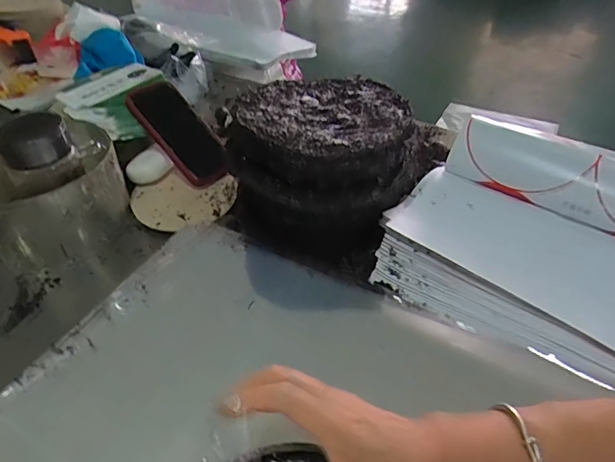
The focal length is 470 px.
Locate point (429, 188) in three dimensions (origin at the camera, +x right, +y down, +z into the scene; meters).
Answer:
(0.152, -0.053, 0.579)

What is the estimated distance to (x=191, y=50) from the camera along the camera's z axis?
3.063ft

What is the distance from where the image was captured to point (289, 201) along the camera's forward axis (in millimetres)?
470

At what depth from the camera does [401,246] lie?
0.512 m

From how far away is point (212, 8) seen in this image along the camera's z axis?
132.7 cm

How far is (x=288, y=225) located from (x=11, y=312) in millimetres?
318

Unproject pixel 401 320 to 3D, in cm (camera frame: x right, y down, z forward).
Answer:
(9.8, 9.3, 48.5)

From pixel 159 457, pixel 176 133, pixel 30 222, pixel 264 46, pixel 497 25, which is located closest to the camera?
pixel 159 457

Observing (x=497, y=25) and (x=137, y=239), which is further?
(x=497, y=25)

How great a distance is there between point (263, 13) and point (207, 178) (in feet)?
2.584

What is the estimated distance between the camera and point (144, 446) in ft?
1.237

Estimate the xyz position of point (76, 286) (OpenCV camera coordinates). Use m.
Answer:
(-0.271, 0.064, 0.546)

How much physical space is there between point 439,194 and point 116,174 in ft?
1.321

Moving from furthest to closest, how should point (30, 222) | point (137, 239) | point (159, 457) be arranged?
1. point (137, 239)
2. point (30, 222)
3. point (159, 457)

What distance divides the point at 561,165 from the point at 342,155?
0.927 feet

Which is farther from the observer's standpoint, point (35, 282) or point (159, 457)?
point (35, 282)

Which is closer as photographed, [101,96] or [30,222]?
[30,222]

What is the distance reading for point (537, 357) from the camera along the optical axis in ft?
1.398

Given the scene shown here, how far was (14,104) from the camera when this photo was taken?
86.7cm

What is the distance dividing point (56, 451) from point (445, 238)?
0.450 m

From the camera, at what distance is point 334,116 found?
0.533 meters

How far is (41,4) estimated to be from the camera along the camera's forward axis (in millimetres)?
1100

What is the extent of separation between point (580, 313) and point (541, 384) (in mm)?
169
